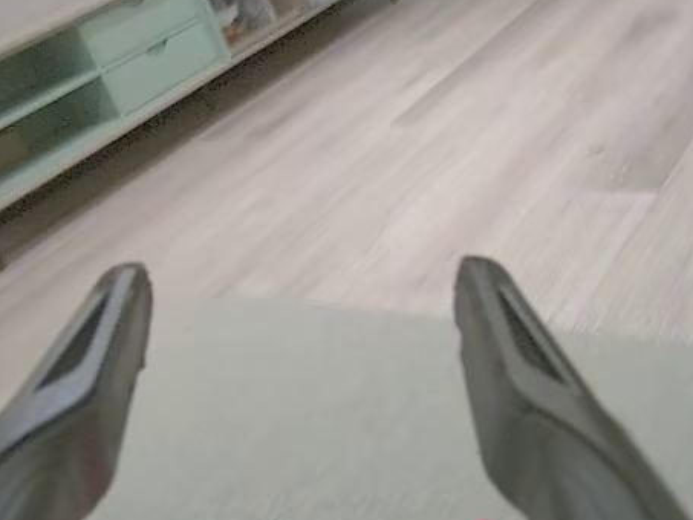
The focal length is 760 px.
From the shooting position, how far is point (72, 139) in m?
2.030

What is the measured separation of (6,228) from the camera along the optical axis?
7.070ft

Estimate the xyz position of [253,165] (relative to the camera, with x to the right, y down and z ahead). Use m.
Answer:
(-0.239, -0.240, 1.898)

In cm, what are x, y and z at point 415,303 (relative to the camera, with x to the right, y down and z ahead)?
(10.1, 6.4, 113.4)

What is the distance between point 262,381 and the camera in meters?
0.434

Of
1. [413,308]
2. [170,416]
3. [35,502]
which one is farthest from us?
[413,308]

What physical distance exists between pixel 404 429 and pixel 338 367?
7.6cm

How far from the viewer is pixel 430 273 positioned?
1.187 metres

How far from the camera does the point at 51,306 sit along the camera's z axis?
1583mm

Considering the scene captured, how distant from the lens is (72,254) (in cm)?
179.3

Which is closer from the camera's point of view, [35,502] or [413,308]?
[35,502]

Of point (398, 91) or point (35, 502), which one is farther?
point (398, 91)

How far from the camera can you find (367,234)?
136.3 cm

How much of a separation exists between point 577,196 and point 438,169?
33.9 centimetres

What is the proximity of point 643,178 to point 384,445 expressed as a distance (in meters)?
0.996

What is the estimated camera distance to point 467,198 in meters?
1.360

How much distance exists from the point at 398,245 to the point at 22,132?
1.309 m

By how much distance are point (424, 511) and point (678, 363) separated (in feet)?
0.464

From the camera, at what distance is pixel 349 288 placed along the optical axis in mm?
1236

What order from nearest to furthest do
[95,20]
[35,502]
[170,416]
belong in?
[35,502] < [170,416] < [95,20]

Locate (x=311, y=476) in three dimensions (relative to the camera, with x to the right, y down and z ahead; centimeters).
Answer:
(-1.6, 9.8, 34.8)

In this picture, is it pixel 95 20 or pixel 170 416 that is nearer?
pixel 170 416

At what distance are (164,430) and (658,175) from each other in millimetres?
1007
